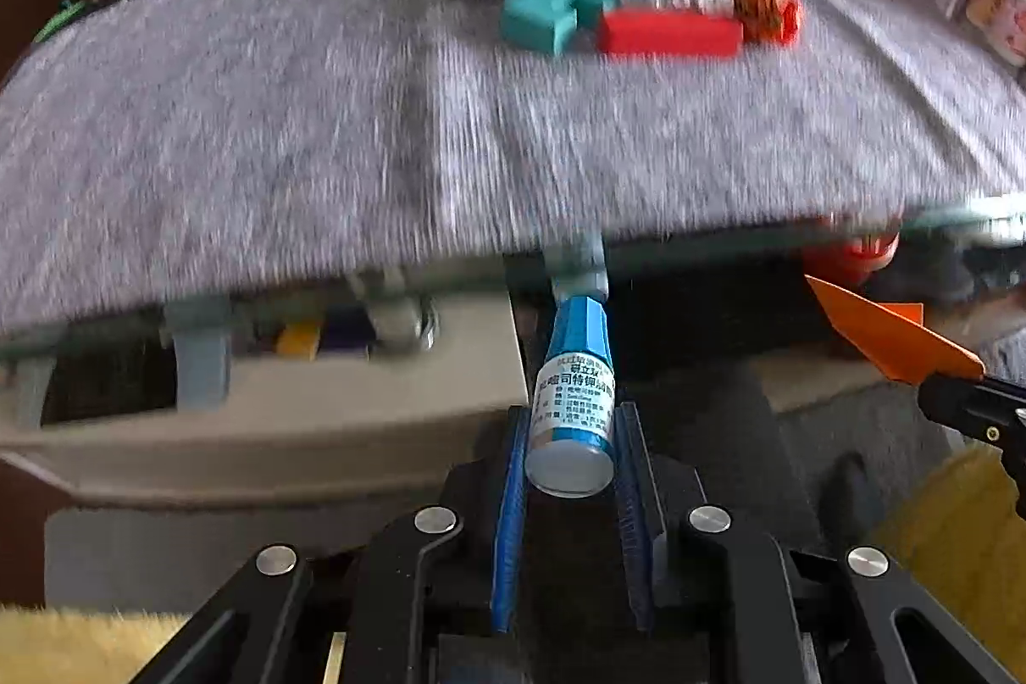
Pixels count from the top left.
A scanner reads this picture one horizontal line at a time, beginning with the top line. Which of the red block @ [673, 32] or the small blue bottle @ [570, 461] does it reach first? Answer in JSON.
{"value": "the red block"}
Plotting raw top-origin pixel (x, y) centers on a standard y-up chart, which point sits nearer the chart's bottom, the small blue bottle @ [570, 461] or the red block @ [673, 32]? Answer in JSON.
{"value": "the red block"}
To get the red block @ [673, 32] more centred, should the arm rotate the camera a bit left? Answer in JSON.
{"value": "no"}
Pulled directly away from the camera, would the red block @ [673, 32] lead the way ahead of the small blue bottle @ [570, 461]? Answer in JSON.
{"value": "yes"}
